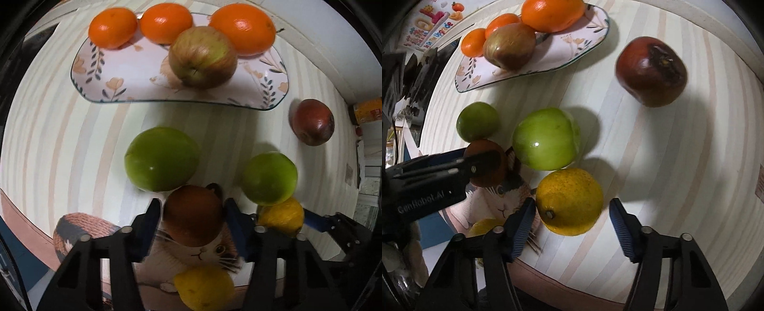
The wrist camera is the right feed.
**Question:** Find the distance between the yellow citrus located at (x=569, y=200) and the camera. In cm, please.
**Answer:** 10 cm

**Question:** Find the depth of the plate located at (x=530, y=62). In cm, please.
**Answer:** 15 cm

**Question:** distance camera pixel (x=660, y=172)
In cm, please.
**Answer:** 13 cm

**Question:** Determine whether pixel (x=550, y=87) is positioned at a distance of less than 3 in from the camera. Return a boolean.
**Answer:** false

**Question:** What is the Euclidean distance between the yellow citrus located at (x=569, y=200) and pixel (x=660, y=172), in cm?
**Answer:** 10 cm

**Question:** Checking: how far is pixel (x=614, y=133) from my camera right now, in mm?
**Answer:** 141 mm

